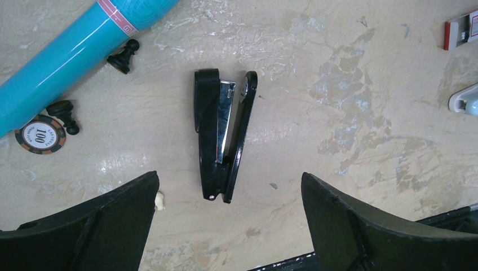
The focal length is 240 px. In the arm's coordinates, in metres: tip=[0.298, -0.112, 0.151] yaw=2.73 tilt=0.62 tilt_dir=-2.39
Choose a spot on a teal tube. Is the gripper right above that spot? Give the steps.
Teal tube: at (102, 29)
Spot straight below the gripper: (204, 131)
Offset right in the picture ≈ -0.080 m
Offset up in the picture ≈ 0.094 m
Picture right, in the arm's axes = (cos(yaw), sin(yaw)) = (cos(2.73), sin(2.73)) = (-0.916, 0.400)
Picture up, in the arm's axes = (-sin(yaw), cos(yaw)) = (-0.400, -0.916)
Move = offset right × picture right + offset up × picture up = -0.080 × (-0.916, 0.400) + 0.094 × (-0.400, -0.916) = (0.036, -0.118) m
New position = tip + move = (0.298, -0.112) + (0.036, -0.118) = (0.334, -0.230) m
Distance to move = √(0.036² + (-0.118)²) = 0.123 m
Lined up (within 0.02 m)? 0.123 ≥ 0.02, so no
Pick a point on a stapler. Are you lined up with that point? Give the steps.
Stapler: at (220, 157)
Spot straight below the gripper: (204, 131)
Offset right in the picture ≈ 0.018 m
Offset up in the picture ≈ -0.033 m
Picture right, in the arm's axes = (cos(yaw), sin(yaw)) = (cos(2.73), sin(2.73)) = (-0.916, 0.400)
Picture up, in the arm's axes = (-sin(yaw), cos(yaw)) = (-0.400, -0.916)
Move = offset right × picture right + offset up × picture up = 0.018 × (-0.916, 0.400) + (-0.033) × (-0.400, -0.916) = (-0.003, 0.037) m
New position = tip + move = (0.298, -0.112) + (-0.003, 0.037) = (0.295, -0.075) m
Distance to move = √((-0.003)² + 0.037²) = 0.037 m
Lined up (within 0.02 m)? 0.037 ≥ 0.02, so no
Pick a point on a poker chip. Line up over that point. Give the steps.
Poker chip: at (40, 136)
Spot straight below the gripper: (204, 131)
Offset right in the picture ≈ -0.156 m
Offset up in the picture ≈ 0.000 m
Picture right, in the arm's axes = (cos(yaw), sin(yaw)) = (cos(2.73), sin(2.73)) = (-0.916, 0.400)
Picture up, in the arm's axes = (-sin(yaw), cos(yaw)) = (-0.400, -0.916)
Move = offset right × picture right + offset up × picture up = -0.156 × (-0.916, 0.400) + 0.000 × (-0.400, -0.916) = (0.143, -0.062) m
New position = tip + move = (0.298, -0.112) + (0.143, -0.062) = (0.441, -0.174) m
Distance to move = √(0.143² + (-0.062)²) = 0.156 m
Already lined up (within 0.02 m)? 0.156 ≥ 0.02, so no
